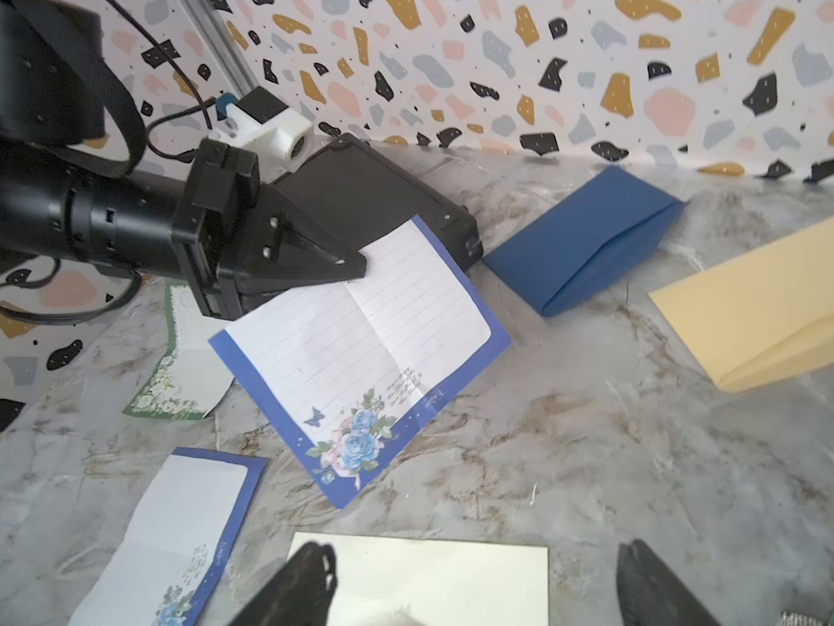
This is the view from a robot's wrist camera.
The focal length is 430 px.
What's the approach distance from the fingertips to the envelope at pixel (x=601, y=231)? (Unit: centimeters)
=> The envelope at pixel (x=601, y=231) is 42.4 centimeters ahead.
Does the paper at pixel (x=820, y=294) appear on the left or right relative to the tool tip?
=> Confirmed: right.
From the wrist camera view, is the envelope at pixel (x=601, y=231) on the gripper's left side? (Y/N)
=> N
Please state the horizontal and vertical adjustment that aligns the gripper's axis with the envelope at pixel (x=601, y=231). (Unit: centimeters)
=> Move 14.1 centimeters right and 4.8 centimeters down.
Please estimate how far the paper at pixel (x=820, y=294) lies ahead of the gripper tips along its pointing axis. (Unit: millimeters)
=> 303 millimeters ahead.
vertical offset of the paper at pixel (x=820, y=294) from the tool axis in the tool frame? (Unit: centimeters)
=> It's 6.9 centimeters down.
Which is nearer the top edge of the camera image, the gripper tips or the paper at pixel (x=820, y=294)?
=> The paper at pixel (x=820, y=294) is closer to the top edge than the gripper tips.
